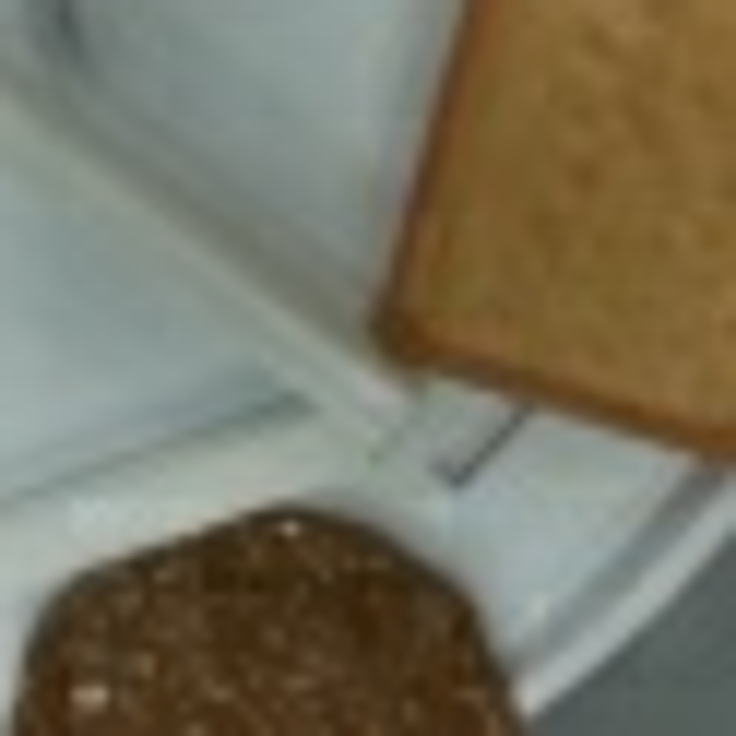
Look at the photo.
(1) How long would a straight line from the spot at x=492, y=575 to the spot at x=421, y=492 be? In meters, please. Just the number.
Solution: 0.016
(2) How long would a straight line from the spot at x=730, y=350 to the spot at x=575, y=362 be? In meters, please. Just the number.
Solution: 0.019
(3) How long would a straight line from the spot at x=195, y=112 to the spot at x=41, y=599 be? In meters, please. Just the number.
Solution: 0.074
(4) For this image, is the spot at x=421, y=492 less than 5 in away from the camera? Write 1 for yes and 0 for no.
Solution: 0
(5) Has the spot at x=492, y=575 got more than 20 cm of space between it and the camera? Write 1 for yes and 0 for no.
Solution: 1
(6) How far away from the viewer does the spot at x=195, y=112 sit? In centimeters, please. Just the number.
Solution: 22.7
